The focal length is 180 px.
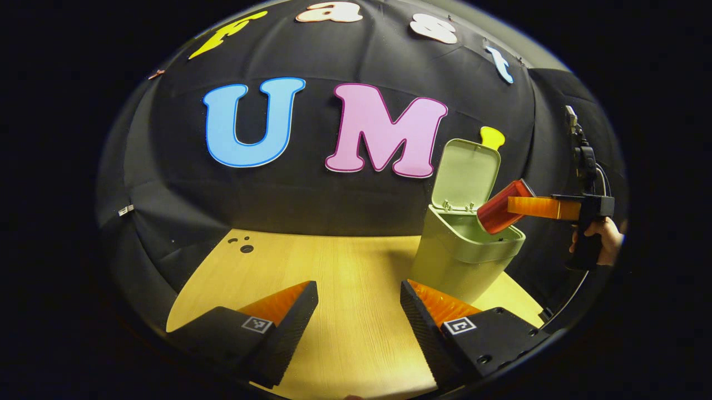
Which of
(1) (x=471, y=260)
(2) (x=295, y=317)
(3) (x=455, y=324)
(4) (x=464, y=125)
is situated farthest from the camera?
(4) (x=464, y=125)

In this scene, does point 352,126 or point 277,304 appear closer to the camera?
point 277,304

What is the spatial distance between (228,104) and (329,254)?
639 millimetres

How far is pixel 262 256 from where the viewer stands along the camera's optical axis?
0.517 metres

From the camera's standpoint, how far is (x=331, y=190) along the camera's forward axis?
1.831 ft

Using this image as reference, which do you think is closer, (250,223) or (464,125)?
(464,125)

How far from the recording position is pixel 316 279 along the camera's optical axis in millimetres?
461

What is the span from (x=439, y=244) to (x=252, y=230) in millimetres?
649

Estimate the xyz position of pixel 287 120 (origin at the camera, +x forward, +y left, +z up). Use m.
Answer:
(0.409, 0.189, 0.261)

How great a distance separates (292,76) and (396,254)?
2.404 feet

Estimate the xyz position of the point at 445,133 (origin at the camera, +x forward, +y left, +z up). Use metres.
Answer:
(0.490, -0.288, 0.266)

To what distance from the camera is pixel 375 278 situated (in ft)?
1.606

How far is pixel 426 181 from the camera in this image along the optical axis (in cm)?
58.1

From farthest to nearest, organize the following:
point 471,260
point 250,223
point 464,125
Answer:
point 250,223 > point 464,125 > point 471,260

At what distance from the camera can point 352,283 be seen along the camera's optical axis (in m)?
0.460

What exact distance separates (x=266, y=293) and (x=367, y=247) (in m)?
0.397

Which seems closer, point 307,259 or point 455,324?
point 455,324

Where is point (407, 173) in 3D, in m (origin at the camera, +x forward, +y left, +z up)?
(0.547, -0.161, 0.116)

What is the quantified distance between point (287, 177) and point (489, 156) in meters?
0.588

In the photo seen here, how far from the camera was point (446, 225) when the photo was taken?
30.9 cm

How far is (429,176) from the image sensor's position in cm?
56.1

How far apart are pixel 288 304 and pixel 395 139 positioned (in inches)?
20.41

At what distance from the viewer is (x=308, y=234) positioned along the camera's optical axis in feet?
2.140
